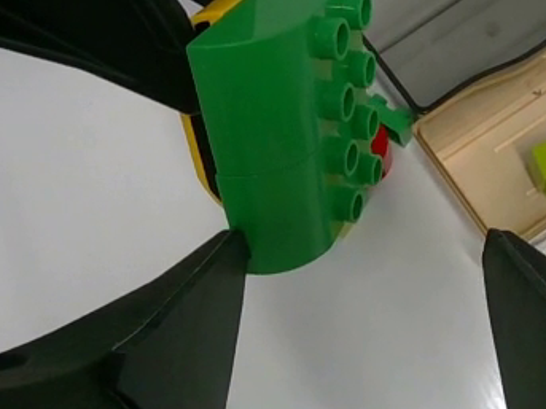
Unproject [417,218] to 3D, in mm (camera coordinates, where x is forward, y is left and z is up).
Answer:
(363, -85, -9)

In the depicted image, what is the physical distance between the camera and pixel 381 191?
1.221ft

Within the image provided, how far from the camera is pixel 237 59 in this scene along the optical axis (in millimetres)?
123

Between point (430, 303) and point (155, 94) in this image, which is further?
point (430, 303)

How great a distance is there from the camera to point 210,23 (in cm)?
13.6

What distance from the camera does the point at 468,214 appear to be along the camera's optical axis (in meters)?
0.354

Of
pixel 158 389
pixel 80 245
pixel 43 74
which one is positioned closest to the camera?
pixel 158 389

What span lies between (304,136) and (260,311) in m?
0.257

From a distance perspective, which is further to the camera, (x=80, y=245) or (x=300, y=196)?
(x=80, y=245)

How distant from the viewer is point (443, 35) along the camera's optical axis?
378mm

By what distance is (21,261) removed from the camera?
42.7 centimetres

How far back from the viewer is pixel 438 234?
0.358 m

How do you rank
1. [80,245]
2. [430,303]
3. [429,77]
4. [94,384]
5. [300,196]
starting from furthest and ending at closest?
[80,245] → [429,77] → [430,303] → [300,196] → [94,384]

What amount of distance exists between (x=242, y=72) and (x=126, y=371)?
0.209 feet

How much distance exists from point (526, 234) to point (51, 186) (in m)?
0.300

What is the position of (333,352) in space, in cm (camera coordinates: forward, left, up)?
(36.3, -3.5, -8.4)

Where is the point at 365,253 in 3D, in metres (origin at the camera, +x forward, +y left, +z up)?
(0.368, -0.054, -0.029)

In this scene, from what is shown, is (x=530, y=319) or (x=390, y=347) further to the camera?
(x=390, y=347)

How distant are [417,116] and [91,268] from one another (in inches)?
8.90

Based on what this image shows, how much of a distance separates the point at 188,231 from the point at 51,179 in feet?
0.337

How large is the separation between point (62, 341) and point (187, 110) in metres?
0.070

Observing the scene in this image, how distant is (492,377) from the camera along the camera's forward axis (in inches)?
13.24

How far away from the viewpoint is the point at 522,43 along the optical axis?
14.32 inches
